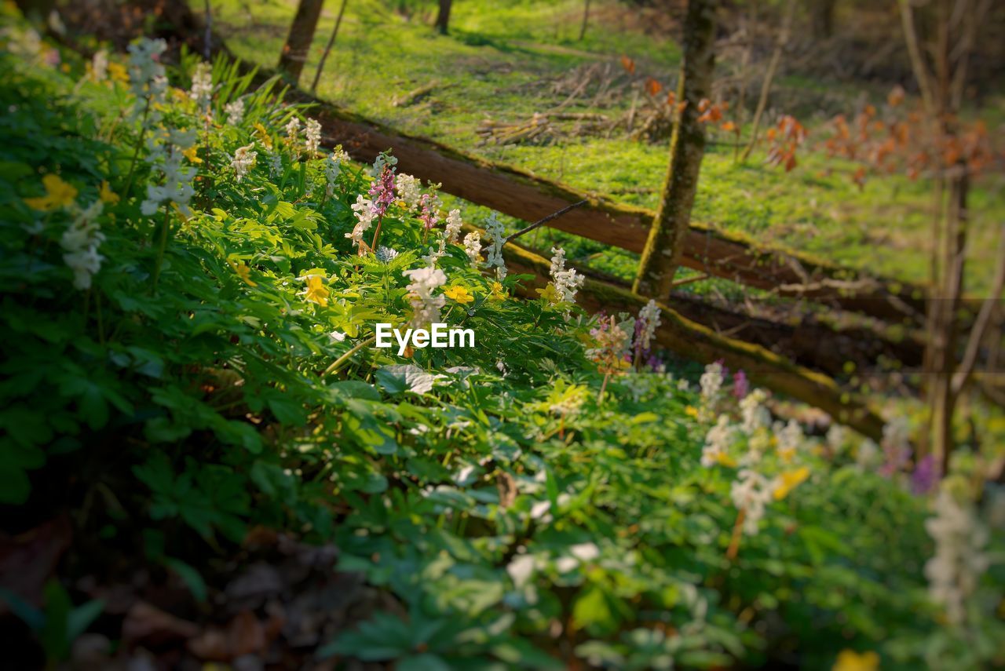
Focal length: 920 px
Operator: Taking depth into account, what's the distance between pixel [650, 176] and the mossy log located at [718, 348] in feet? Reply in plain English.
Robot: A string stretched from pixel [650, 176] to the mossy log located at [718, 348] would measure 4.0 ft.
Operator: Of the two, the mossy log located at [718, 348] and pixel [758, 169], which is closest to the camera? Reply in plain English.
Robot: In the depth comparison of the mossy log located at [718, 348] and pixel [758, 169], the closer one is the mossy log located at [718, 348].
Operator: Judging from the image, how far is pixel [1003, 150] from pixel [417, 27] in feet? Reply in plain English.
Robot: The distance of pixel [1003, 150] from pixel [417, 27] is about 13.0 ft.
